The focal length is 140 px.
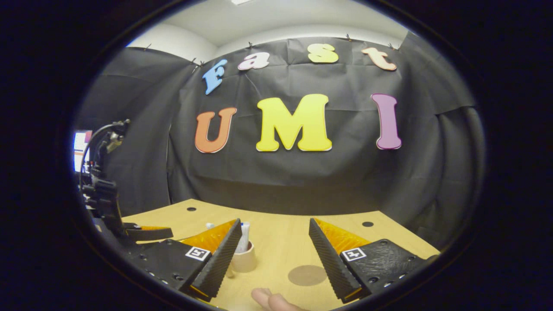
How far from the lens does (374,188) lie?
0.534m

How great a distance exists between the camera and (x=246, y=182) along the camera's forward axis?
0.685 m

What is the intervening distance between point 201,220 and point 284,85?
0.919 m

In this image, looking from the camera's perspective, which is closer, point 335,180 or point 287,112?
point 335,180

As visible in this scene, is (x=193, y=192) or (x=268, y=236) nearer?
(x=268, y=236)

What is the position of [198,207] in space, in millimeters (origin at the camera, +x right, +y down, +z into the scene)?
(-455, 318, 653)

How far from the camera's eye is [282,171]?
65.0 cm

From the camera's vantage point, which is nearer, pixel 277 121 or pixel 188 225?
pixel 188 225

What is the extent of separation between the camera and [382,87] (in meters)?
0.490

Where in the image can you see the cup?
(245, 261)

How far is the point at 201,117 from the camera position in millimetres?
850

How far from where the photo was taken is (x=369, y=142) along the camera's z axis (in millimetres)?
526

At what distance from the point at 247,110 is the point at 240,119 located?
0.073 meters

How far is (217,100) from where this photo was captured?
838 mm

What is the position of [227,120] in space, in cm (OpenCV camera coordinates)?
(-31.5, -27.4, 78.8)

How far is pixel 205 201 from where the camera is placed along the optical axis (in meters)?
0.761

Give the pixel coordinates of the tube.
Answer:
(245,235)

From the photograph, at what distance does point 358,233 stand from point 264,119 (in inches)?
29.87

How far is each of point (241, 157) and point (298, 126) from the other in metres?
0.345

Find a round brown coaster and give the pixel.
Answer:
(306, 275)
